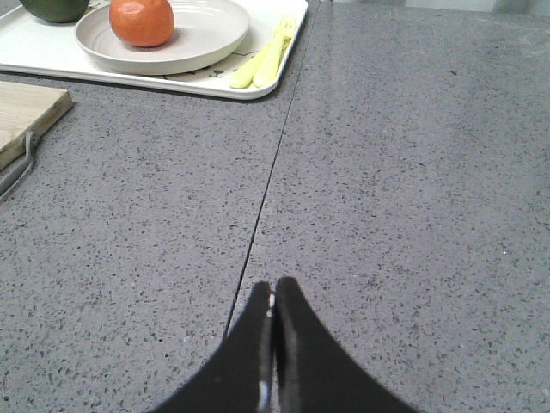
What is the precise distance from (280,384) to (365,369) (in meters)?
0.162

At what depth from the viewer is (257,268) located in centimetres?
28.5

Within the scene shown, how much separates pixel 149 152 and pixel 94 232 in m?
0.094

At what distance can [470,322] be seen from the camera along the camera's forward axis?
25.7cm

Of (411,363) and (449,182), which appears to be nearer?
(411,363)

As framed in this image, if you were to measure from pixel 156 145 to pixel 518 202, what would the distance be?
0.990 ft

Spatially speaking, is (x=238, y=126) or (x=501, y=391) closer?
(x=501, y=391)

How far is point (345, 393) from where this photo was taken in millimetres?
65

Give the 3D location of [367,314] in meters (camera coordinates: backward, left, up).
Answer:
(-0.262, -0.059, -0.073)

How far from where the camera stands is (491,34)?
548 millimetres

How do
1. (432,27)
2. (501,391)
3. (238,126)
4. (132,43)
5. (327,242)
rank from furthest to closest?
(432,27) → (132,43) → (238,126) → (327,242) → (501,391)

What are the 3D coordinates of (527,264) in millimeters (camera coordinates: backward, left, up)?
(-288, -172, -46)

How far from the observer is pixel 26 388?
0.757ft

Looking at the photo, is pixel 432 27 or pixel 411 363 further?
pixel 432 27

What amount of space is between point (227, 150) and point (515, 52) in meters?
0.382

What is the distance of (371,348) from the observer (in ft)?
0.806

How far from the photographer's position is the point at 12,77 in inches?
18.27

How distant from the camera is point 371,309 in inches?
10.40

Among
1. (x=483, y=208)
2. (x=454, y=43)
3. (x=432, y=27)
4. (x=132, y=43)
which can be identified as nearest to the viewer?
(x=483, y=208)

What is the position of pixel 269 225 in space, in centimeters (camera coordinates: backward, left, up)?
(-31.2, 0.2, -2.2)

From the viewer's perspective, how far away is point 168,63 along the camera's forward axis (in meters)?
0.433

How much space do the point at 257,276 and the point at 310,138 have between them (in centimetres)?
15.9

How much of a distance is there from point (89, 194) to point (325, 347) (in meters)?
0.301
